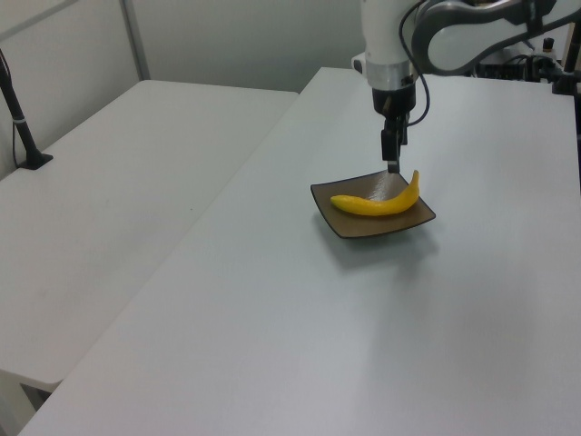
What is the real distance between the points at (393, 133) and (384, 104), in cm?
5.3
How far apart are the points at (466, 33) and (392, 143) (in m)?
0.247
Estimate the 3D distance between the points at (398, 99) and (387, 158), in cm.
10.6
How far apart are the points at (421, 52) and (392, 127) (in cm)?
19.1
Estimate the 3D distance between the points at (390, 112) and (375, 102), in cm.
3.4
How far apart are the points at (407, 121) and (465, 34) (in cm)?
27.8
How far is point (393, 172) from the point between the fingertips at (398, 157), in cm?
5.5
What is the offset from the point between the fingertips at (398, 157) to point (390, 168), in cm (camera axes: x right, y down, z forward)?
-2.3, 2.5, -4.7
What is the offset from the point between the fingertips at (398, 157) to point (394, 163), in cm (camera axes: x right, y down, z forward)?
-1.8, 1.6, -5.8
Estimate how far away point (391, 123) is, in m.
0.981
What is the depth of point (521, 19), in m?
0.756
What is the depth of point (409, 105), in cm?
96.2
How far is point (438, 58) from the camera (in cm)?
78.8
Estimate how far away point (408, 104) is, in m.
0.958
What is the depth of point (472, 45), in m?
0.775
